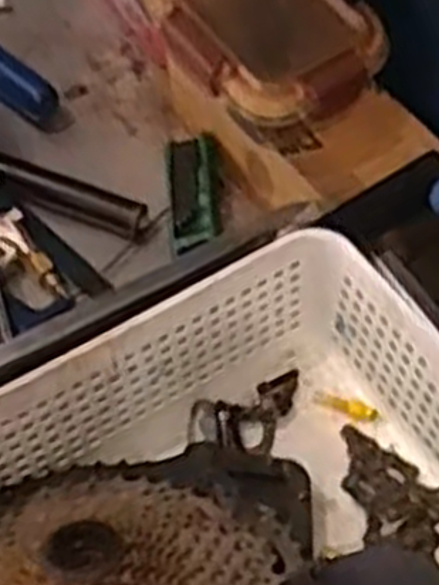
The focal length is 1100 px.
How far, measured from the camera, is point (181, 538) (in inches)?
18.81

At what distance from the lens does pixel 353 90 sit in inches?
25.42

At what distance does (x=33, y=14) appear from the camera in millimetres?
840

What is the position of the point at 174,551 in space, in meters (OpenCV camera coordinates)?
(-0.020, 0.112, 0.467)

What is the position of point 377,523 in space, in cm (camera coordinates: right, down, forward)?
(7.8, 11.3, 53.3)

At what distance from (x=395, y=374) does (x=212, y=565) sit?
14.9 cm

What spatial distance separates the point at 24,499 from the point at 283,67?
0.968 feet

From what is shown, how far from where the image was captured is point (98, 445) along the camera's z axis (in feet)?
1.837

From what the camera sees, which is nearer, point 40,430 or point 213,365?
point 40,430

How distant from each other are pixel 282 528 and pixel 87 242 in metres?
0.303

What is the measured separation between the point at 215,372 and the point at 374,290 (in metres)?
0.099

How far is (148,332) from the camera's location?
20.80 inches

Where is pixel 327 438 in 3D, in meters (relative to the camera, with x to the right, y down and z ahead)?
(0.057, 0.076, 0.570)

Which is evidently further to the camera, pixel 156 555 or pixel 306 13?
pixel 306 13

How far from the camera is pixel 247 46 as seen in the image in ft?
2.229

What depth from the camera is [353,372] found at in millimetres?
590

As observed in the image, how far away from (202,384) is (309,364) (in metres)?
0.060

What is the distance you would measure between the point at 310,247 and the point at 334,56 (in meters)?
0.147

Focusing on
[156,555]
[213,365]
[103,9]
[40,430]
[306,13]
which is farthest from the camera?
[103,9]

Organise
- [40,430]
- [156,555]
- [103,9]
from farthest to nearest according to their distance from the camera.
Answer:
[103,9] → [40,430] → [156,555]

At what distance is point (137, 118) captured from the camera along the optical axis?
0.793 meters

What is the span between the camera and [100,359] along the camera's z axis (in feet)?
1.700
